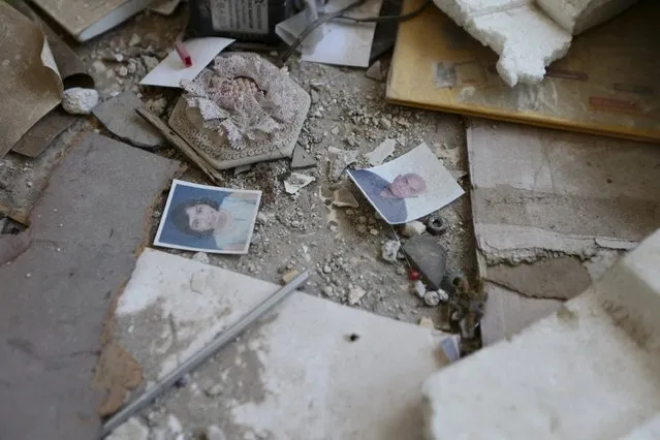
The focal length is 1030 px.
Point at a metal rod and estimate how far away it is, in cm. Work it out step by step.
Location: (202, 353)
Opposite edges: (101, 434), (308, 273)
Span in pixels = √((308 − 101)² + (434 − 273)²) = 262 px
Actual span ≈ 12.9 cm
Distance = focal length × actual span ÷ span in pixels = 1030 × 12.9 ÷ 262 = 50.7 cm
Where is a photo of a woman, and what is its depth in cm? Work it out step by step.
Location: (209, 218)
Opposite edges: (161, 221), (255, 217)
Span in pixels = √((255 − 161)² + (221 − 217)²) = 94 px
Actual span ≈ 5.0 cm
Distance = focal length × actual span ÷ span in pixels = 1030 × 5.0 ÷ 94 = 54.8 cm
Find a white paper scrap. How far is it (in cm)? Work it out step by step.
Location: (178, 66)
Opposite edges: (143, 85), (230, 38)
Span in pixels = √((230 − 143)² + (85 − 38)²) = 99 px
Actual span ≈ 5.8 cm
Distance = focal length × actual span ÷ span in pixels = 1030 × 5.8 ÷ 99 = 60.3 cm
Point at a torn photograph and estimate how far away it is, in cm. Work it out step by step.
Location: (407, 186)
Opposite edges: (359, 189), (457, 183)
Span in pixels = √((457 − 359)² + (189 − 183)²) = 98 px
Actual span ≈ 5.3 cm
Distance = focal length × actual span ÷ span in pixels = 1030 × 5.3 ÷ 98 = 55.7 cm
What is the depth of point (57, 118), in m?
0.588
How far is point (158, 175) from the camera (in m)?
0.566
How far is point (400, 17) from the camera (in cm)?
61.6
